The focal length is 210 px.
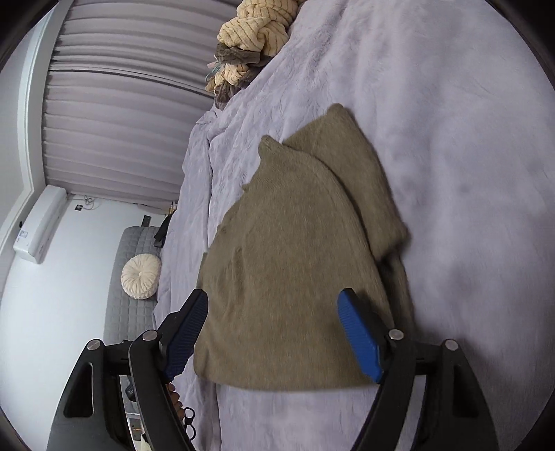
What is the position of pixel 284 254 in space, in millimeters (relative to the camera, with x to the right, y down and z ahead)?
(12, 17, 210)

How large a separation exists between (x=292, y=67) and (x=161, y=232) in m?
1.704

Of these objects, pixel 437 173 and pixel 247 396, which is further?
pixel 247 396

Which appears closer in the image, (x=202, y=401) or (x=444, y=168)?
(x=444, y=168)

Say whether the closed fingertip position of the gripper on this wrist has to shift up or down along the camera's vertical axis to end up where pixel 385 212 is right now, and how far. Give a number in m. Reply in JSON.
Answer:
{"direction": "up", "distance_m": 0.051}

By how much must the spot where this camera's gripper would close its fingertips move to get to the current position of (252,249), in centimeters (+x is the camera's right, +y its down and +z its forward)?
(-2.7, -2.1, 14.0)

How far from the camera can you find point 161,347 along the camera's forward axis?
6.8 centimetres

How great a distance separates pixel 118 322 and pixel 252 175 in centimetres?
155.0

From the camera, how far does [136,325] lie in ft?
3.956

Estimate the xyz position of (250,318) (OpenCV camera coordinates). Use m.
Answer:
(-0.026, 0.098, 0.241)

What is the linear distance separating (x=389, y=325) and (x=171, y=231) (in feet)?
5.330

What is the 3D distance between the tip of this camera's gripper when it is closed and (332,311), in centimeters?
4.9

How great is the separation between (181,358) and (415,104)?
0.641 ft

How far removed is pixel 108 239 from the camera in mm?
1694

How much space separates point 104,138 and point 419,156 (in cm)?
222.7

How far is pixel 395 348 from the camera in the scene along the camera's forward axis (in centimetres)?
6.5

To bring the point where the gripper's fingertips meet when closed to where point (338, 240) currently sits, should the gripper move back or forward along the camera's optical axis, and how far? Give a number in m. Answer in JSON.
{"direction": "forward", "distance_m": 0.025}

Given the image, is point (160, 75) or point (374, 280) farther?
point (160, 75)

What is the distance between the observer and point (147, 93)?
3.927 ft

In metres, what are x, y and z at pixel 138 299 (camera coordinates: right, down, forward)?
(-0.996, 0.462, 1.317)

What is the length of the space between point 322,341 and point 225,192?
1.172 ft

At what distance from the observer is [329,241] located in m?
0.164

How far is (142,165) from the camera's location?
171.7cm

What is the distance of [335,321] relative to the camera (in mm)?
141

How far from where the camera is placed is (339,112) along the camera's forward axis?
0.165 m

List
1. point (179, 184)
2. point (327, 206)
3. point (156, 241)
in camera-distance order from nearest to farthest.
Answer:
point (327, 206) < point (156, 241) < point (179, 184)

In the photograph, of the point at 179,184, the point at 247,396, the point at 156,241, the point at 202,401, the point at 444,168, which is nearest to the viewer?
the point at 444,168
